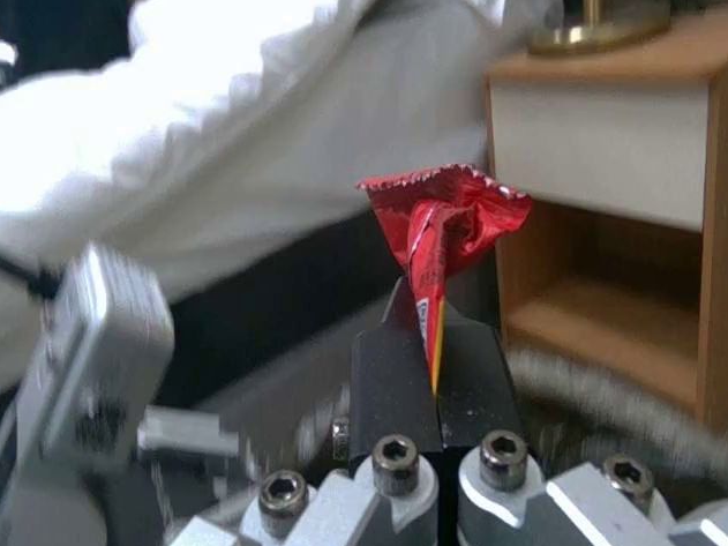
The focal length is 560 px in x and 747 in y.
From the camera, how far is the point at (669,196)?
Approximately 74.9 cm.

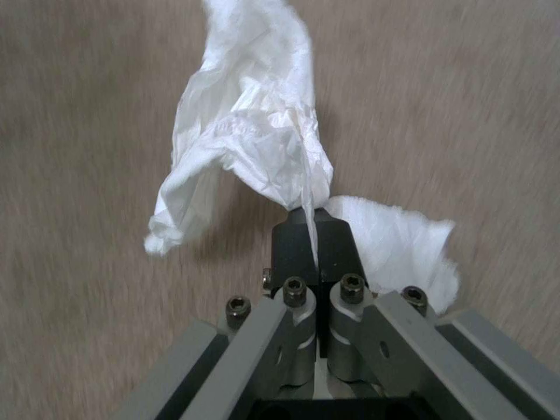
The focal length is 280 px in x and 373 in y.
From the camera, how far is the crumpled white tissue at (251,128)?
Approximately 13.9 cm.

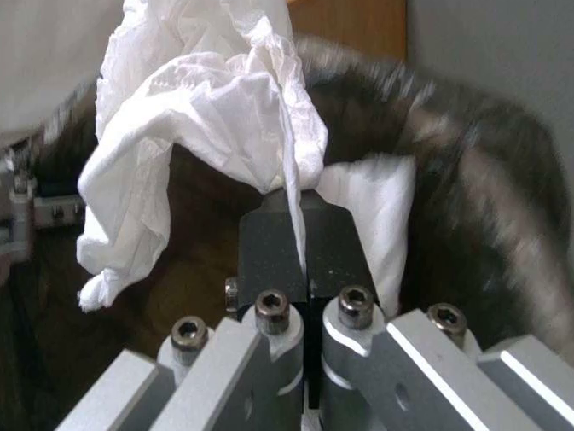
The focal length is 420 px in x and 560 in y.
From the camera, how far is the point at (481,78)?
Approximately 69.0 cm.

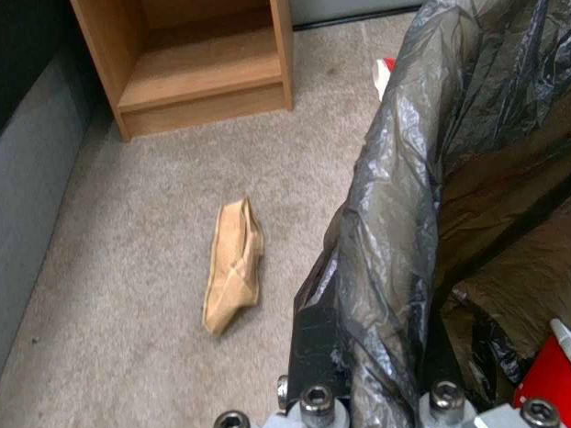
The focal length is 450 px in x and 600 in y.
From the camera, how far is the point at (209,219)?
Approximately 84.0 cm.

